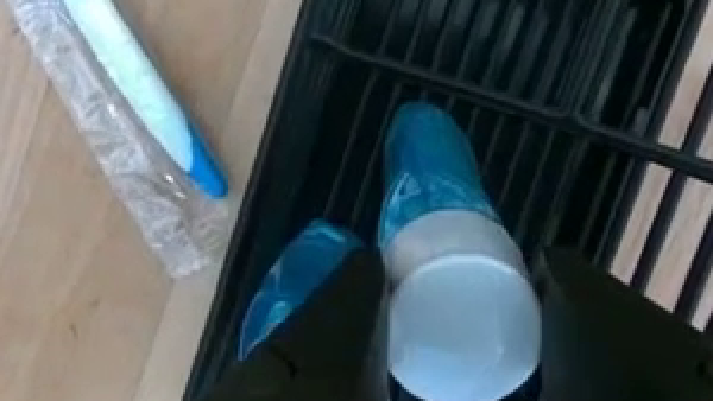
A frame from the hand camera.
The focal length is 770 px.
I need to know which is nearer the camera, the blue tube at (438, 262) or pixel (139, 164). blue tube at (438, 262)
What is the true 3D distance from pixel (381, 364) to the blue tube at (438, 262), in metres? Just the number. 0.020
Which is the closer of the two, pixel (505, 307) or pixel (48, 200)? pixel (505, 307)
Tell me the distance from the camera to pixel (381, 364). (in metres) Just the number. 0.083
Give the depth of pixel (81, 380) relative to the camera. (in metres) Just the number. 0.216
What's the distance between pixel (139, 131) and pixel (81, 380), in metres? Just the number. 0.072
